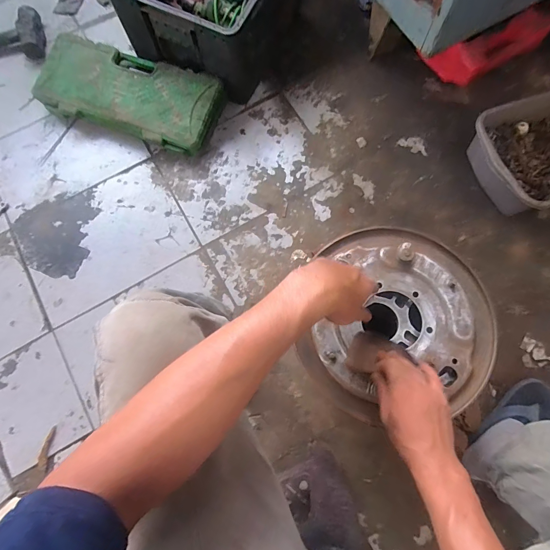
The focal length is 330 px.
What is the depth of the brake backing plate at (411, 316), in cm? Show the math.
Opposite edges: (297, 344), (498, 342)
Actual span ≈ 30.9 cm
Span in pixels = √((498 - 297)² + (344 - 342)²) = 201 px
Distance from the camera = focal length · actual span / span in pixels = 330 · 30.9 / 201 = 50.7 cm
